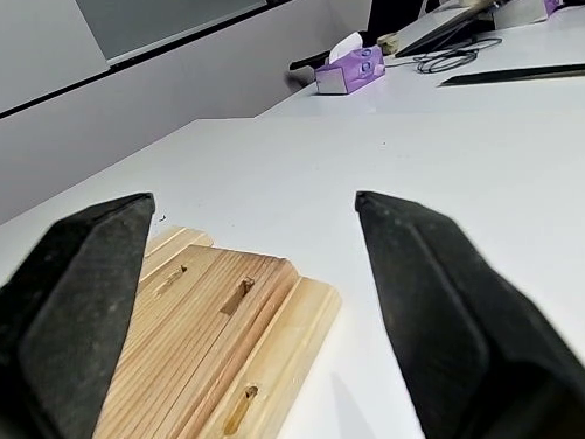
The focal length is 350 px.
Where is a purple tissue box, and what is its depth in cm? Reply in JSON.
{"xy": [355, 70], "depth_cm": 71.7}
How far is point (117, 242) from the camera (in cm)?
7.9
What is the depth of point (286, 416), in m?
0.20
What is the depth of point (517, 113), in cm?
42.5
